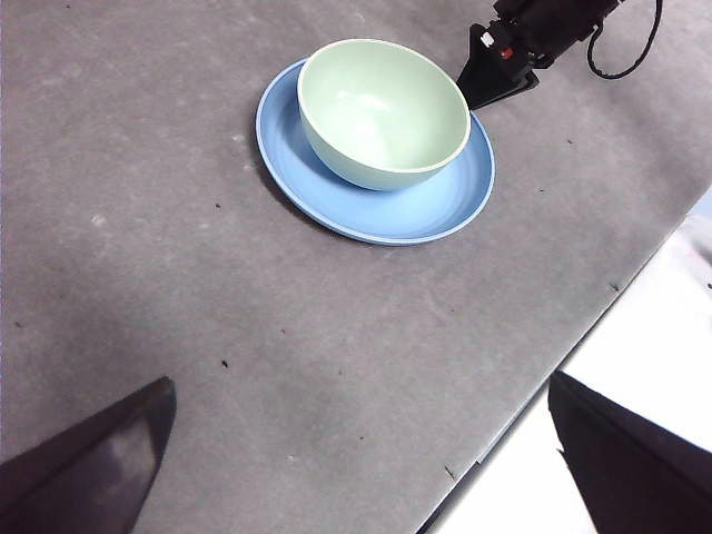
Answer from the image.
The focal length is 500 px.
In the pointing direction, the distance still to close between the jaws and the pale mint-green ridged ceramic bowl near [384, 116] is three hundred sixty-seven millimetres.
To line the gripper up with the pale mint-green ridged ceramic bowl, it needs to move seventeen millimetres to the right.
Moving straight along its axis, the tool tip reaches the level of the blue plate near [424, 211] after two hundred ninety-nine millimetres.
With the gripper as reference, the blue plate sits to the right.
